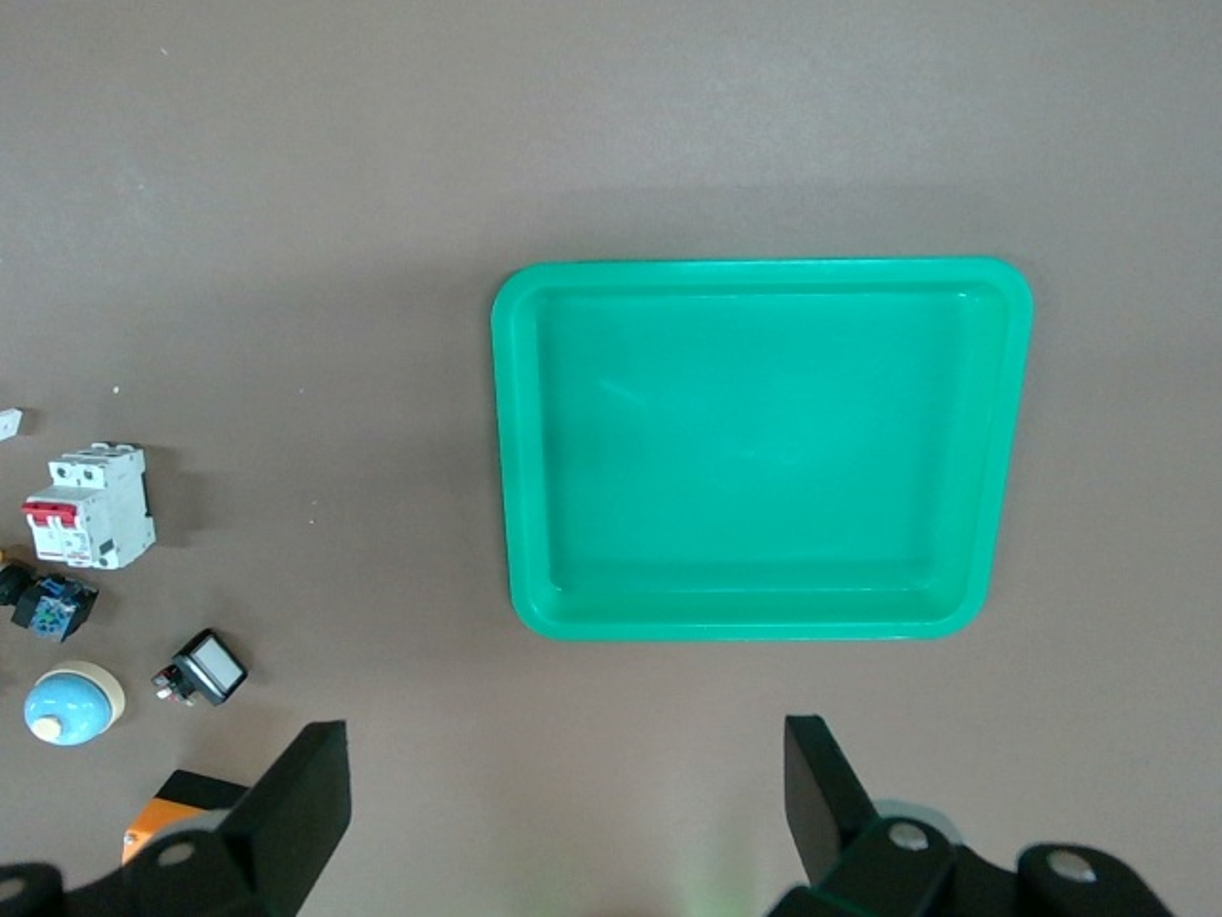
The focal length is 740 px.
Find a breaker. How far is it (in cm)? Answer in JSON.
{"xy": [90, 520], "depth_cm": 47.3}
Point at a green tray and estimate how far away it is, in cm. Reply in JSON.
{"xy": [757, 449], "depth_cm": 50.8}
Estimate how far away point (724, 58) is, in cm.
42.8
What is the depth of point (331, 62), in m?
0.43
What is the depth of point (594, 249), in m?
0.47
